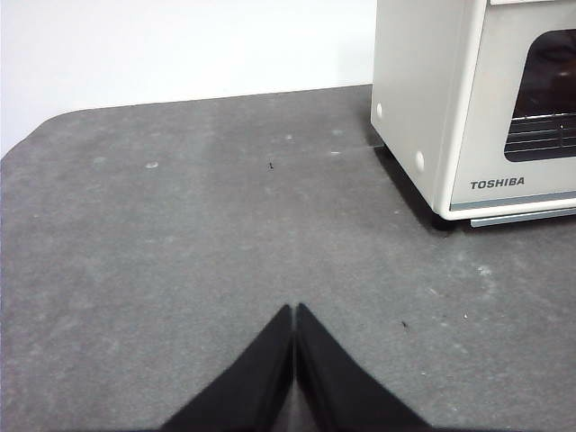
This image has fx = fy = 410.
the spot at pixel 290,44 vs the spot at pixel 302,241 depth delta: 0.323 meters
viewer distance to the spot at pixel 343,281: 0.309 meters
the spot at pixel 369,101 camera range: 0.651 meters
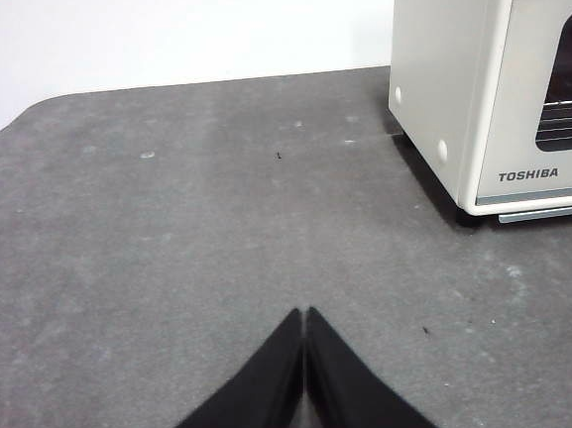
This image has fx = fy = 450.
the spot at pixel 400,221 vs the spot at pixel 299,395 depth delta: 0.253 meters
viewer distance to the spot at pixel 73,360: 0.273 meters
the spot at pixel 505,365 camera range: 0.243 meters
